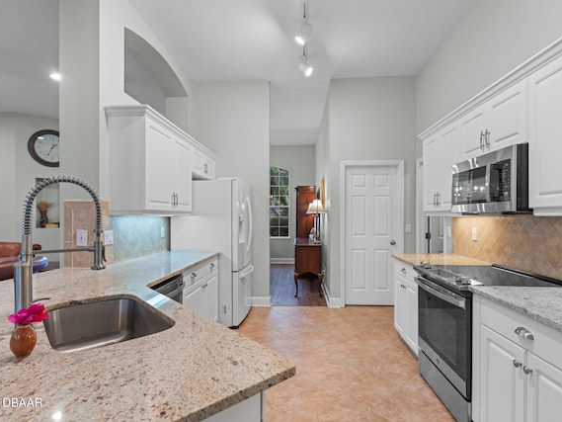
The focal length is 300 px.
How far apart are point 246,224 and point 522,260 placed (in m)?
2.79

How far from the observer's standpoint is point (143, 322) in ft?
4.69

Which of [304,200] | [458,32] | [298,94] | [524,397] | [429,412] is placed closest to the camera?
[524,397]

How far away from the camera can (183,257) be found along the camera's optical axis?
3.09 metres

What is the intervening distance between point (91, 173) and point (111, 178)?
5.9 inches

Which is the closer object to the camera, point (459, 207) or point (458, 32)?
point (459, 207)

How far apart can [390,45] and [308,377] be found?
3667 mm

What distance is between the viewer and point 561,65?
152 centimetres

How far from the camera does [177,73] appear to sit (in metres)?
3.83

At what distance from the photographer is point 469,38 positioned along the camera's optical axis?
9.72 feet

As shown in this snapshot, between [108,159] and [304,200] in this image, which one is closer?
[108,159]

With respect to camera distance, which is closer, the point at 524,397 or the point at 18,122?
the point at 524,397

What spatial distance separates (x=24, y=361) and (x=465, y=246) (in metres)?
3.34

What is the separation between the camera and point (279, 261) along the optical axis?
27.3ft

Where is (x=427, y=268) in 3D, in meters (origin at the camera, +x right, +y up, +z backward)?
(1.15, -0.45, -2.35)

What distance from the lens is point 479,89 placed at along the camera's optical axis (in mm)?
2805

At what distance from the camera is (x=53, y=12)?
2877 millimetres

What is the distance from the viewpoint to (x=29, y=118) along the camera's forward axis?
584 centimetres

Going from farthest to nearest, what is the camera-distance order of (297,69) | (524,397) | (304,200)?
(304,200) > (297,69) > (524,397)

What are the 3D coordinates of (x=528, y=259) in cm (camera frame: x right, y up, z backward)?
(176, -34, -213)

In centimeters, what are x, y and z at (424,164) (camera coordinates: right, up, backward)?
(150, 49, -315)

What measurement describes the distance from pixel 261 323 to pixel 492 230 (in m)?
2.63

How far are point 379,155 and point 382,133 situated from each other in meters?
0.32
